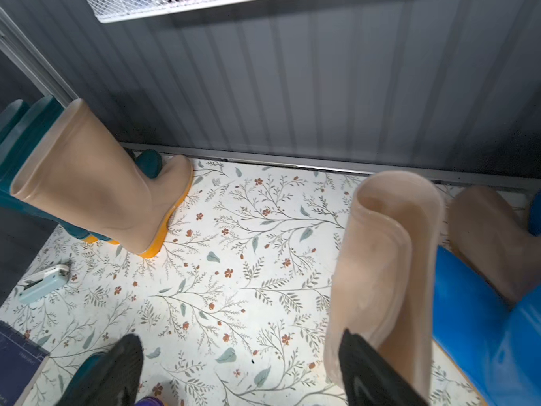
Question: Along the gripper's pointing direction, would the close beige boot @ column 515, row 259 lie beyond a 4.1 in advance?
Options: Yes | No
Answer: Yes

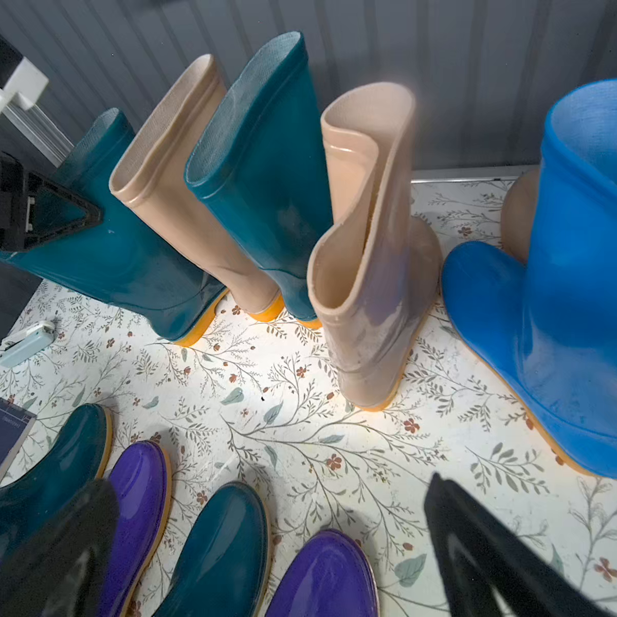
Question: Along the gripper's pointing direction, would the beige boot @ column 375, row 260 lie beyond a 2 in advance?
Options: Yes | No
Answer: Yes

